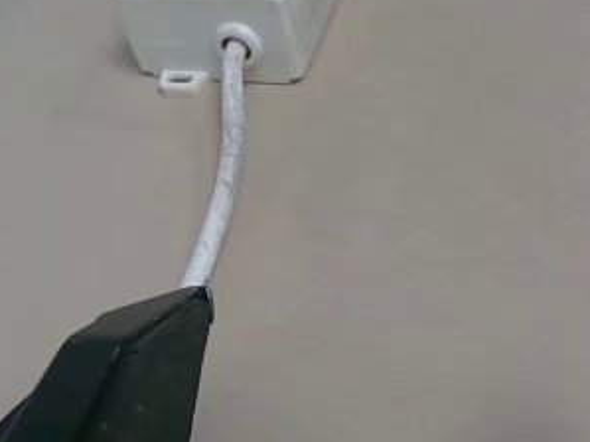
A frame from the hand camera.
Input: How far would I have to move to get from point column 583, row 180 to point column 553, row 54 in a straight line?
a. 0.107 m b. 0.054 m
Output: b
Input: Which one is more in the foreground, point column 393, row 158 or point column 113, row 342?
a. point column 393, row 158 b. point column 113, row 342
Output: b
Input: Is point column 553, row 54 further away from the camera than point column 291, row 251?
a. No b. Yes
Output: b
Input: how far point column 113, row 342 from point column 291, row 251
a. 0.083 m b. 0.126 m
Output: b
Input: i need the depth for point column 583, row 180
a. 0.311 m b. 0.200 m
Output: b
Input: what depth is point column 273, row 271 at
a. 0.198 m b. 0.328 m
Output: a
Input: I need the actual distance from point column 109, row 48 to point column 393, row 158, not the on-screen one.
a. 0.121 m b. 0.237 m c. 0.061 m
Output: a
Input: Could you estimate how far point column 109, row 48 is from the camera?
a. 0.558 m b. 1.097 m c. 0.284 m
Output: c
